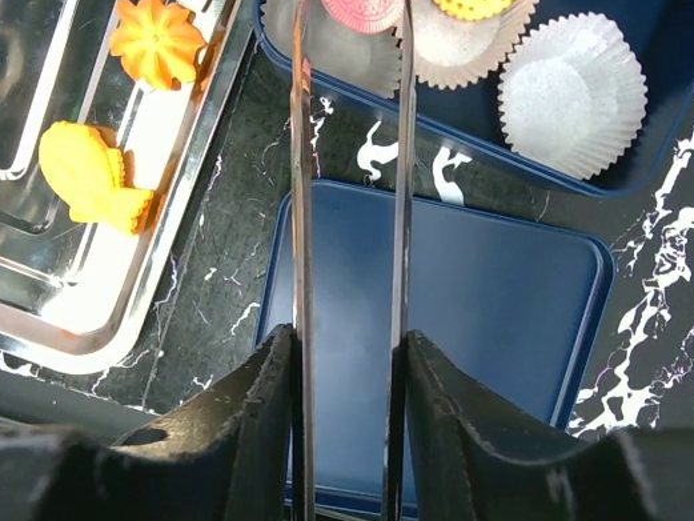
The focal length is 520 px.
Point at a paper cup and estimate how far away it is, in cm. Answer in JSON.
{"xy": [572, 81], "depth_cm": 26.3}
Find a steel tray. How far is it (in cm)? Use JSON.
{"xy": [51, 291], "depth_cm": 28.0}
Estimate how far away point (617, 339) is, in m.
0.30
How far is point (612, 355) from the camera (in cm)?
30.5
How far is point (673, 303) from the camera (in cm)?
29.9
